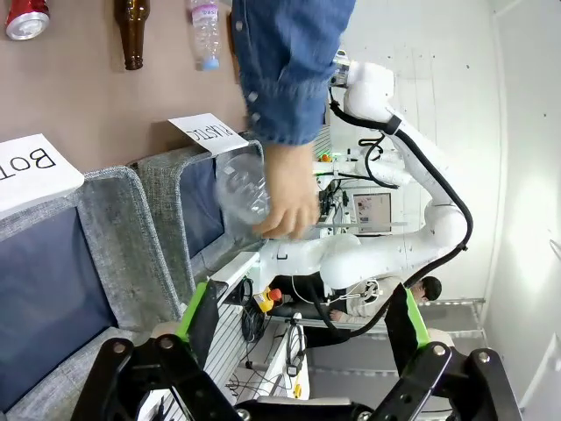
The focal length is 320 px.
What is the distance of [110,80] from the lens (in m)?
0.376

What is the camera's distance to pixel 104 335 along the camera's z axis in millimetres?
344

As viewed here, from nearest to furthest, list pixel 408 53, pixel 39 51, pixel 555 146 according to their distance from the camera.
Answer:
pixel 39 51 → pixel 555 146 → pixel 408 53

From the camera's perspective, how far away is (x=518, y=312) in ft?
7.142

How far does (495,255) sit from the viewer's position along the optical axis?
2.642 meters

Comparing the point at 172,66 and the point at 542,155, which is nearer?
the point at 172,66

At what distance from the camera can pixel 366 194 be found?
2.371 meters

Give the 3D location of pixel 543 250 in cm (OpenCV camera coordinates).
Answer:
(192.4, 17.9, 181.1)

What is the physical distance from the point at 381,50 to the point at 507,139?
1324 millimetres

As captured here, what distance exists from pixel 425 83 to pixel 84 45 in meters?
2.532

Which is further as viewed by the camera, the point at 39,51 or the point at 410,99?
the point at 410,99

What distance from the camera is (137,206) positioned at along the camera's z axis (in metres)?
0.323

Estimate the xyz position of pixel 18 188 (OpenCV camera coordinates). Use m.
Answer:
(-0.210, -0.030, 0.183)

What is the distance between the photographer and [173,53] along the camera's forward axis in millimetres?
511

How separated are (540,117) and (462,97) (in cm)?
71.1

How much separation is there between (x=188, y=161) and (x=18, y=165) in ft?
0.753

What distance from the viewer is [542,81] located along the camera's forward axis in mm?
1516

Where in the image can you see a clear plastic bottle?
[244, 186]
